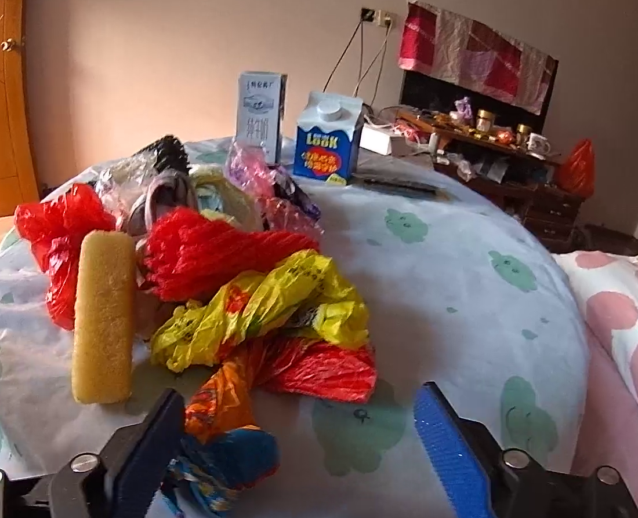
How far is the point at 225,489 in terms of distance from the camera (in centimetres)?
9.4

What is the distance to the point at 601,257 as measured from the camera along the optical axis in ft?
1.706

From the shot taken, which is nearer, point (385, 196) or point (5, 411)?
point (5, 411)

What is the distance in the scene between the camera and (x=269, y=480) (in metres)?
0.121

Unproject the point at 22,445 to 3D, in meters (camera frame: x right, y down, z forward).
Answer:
(-0.139, 0.084, 0.107)

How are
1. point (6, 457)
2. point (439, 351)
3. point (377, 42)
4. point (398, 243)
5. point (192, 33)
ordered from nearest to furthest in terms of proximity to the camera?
point (6, 457) < point (439, 351) < point (398, 243) < point (192, 33) < point (377, 42)

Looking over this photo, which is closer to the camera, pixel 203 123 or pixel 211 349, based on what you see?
pixel 211 349

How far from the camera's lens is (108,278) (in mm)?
151

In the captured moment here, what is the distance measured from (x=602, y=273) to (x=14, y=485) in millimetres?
720

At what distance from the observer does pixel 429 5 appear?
130.2 cm

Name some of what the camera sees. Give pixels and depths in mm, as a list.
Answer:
- orange-and-blue wrapper (225,449): 106 mm
- red bag (324,368): 158 mm
- table (446,287): 272 mm
- yellow sponge (104,316): 144 mm
- yellow bag (266,310): 153 mm

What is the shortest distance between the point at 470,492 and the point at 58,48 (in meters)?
2.095

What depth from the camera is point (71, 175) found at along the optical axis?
5.235 feet

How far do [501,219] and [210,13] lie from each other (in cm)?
163.3

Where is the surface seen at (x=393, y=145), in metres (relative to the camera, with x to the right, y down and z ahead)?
(0.295, -0.451, 1.342)

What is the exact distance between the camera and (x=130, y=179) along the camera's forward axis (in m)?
0.215

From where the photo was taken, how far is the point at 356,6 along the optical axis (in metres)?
1.437

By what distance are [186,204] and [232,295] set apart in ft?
0.198
